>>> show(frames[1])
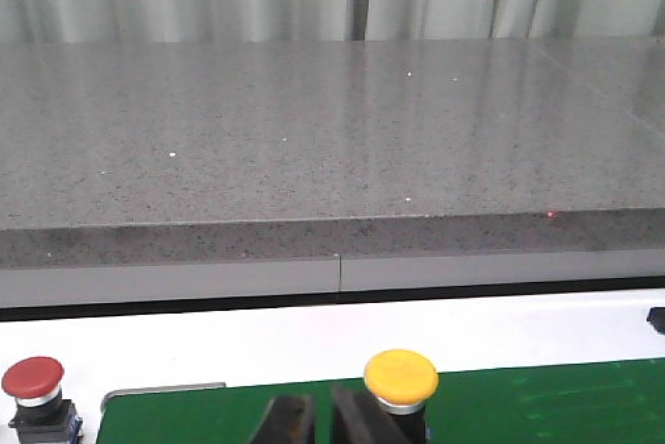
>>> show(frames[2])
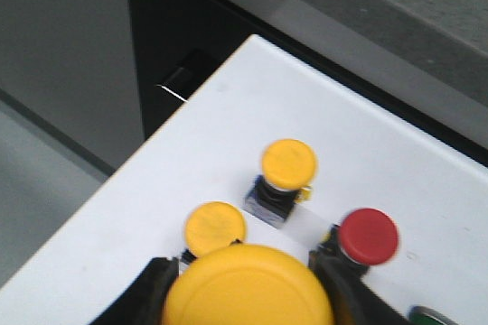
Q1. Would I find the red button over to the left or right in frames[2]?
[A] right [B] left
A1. A

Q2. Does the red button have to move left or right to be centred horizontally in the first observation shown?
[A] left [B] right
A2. B

